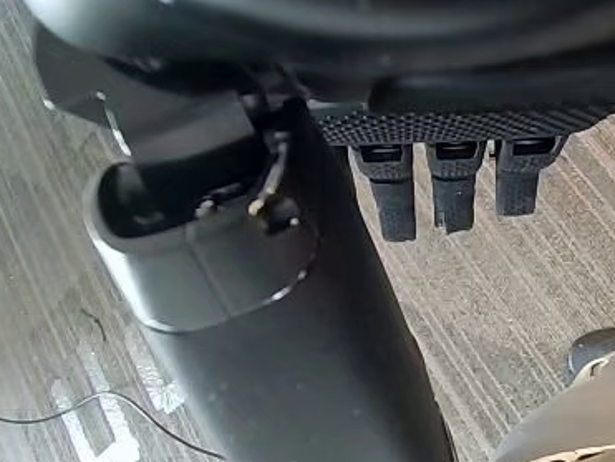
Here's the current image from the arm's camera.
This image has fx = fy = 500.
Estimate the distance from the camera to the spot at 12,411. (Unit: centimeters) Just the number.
112.3
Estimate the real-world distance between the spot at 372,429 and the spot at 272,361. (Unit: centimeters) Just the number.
2.1
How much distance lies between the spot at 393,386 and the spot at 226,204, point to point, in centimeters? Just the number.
4.0
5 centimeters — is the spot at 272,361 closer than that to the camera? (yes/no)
No
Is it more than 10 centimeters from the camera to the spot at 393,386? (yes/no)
No
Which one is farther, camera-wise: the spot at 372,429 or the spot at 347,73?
spot at 372,429
